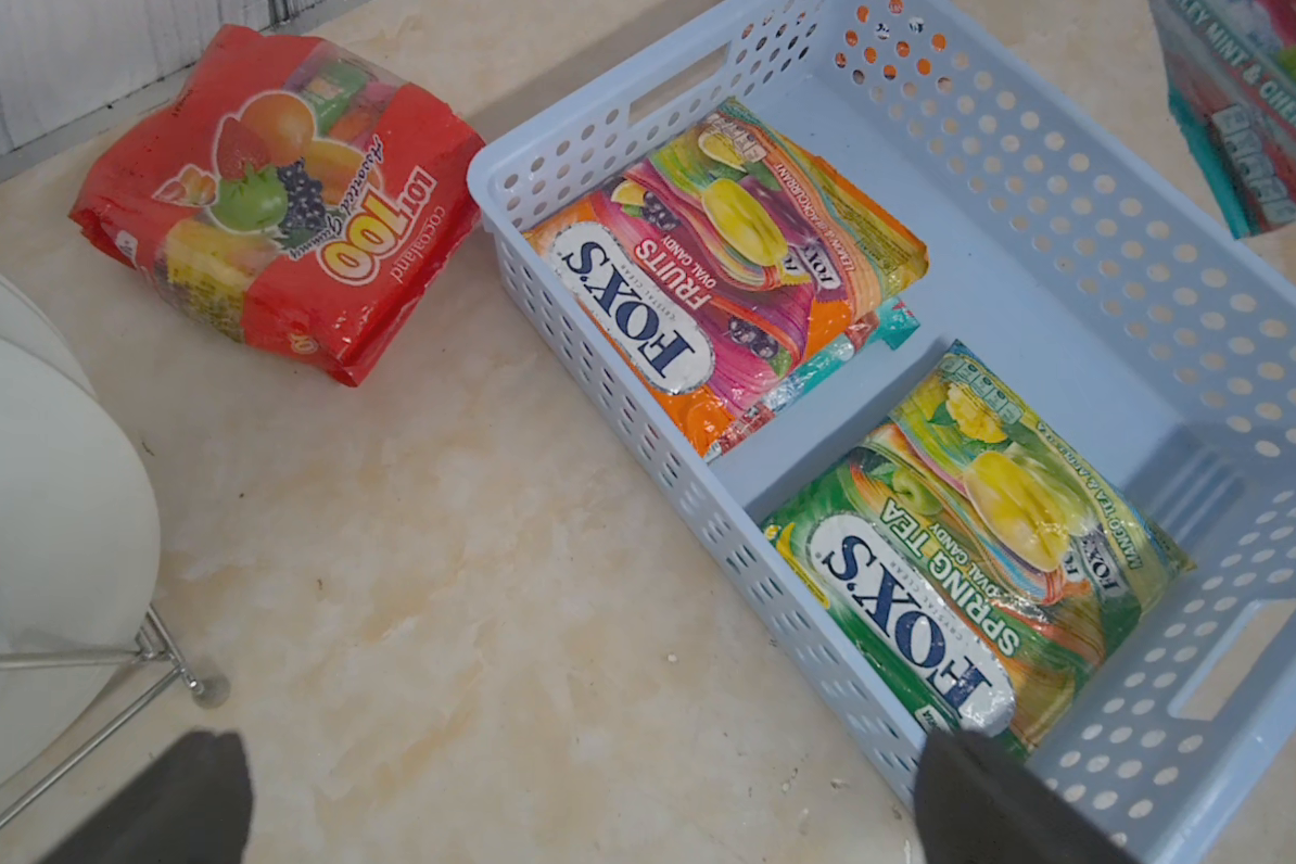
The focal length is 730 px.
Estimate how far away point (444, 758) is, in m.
0.290
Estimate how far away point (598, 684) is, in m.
0.304
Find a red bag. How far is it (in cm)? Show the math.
Position in the image: (286, 198)
Edge pixels: (170, 105), (425, 287)
Apparent span = sqrt((425 - 170)^2 + (287 - 105)^2) = 313 px
True span: about 15.0 cm
Distance from the camera = focal length * true span / apparent span = 730 * 15.0 / 313 = 35.0 cm
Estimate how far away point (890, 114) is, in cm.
40.0
